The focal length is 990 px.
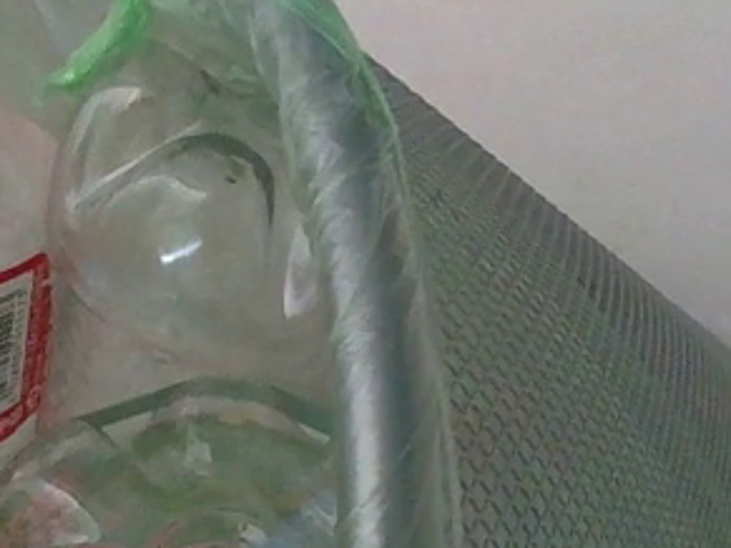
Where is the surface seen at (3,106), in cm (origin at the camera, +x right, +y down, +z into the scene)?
(-5.9, -2.8, 16.4)

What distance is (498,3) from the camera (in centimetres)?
44.5

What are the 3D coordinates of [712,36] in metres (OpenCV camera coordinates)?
(0.135, -0.093, 0.377)

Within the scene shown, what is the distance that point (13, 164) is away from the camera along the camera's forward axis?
6.59 inches

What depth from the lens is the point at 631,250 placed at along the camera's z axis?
37.7cm

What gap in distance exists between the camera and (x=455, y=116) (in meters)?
0.444

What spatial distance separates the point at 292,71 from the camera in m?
0.102

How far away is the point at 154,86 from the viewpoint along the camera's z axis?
0.148 metres

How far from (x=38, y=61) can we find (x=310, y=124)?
84 mm

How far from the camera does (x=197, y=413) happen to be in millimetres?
128

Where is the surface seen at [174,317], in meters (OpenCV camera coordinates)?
(-0.027, 0.006, 0.141)

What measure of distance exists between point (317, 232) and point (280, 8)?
1.08 inches

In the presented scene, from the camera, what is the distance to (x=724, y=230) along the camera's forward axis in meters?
0.357

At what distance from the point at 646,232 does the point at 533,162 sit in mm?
62

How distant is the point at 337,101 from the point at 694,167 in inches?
11.78

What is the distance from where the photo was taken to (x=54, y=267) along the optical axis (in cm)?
17.2
